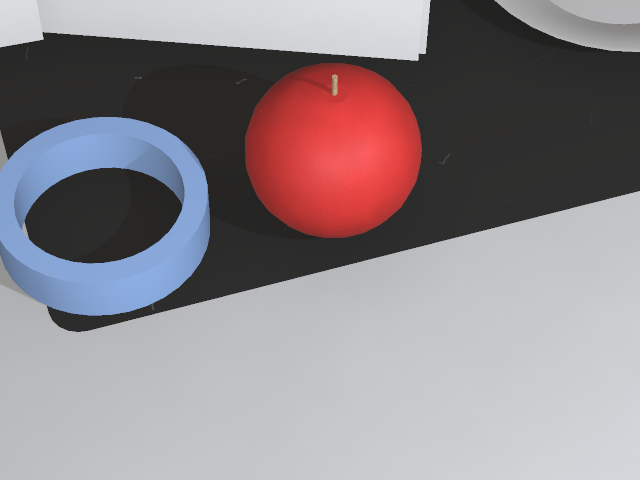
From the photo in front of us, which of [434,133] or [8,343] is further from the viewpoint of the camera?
[434,133]

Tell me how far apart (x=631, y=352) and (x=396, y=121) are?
143mm

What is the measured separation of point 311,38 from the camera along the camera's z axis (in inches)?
30.46

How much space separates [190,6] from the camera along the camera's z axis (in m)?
0.765

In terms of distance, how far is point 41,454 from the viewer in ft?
2.082

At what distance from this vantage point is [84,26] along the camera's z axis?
0.783 m

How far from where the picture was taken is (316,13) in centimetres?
76.0

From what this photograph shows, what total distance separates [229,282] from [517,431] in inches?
5.71

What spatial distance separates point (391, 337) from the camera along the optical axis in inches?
26.49

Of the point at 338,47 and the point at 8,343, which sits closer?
the point at 8,343

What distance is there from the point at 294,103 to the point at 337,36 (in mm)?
118

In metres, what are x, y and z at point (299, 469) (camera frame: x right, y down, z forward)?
(-0.008, 0.094, 0.631)

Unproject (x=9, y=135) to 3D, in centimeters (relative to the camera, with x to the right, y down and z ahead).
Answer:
(-15.0, -5.0, 74.4)

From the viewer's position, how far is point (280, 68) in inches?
30.48

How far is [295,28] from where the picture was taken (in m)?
0.769

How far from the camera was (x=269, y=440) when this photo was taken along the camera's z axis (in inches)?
25.19

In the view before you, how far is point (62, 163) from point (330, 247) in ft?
0.433

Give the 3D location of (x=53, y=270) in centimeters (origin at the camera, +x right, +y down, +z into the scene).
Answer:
(-11.5, 1.3, 66.3)

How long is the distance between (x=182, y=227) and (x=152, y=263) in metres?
0.023

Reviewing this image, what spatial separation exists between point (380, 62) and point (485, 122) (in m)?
0.065

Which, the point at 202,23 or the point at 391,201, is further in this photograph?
the point at 202,23
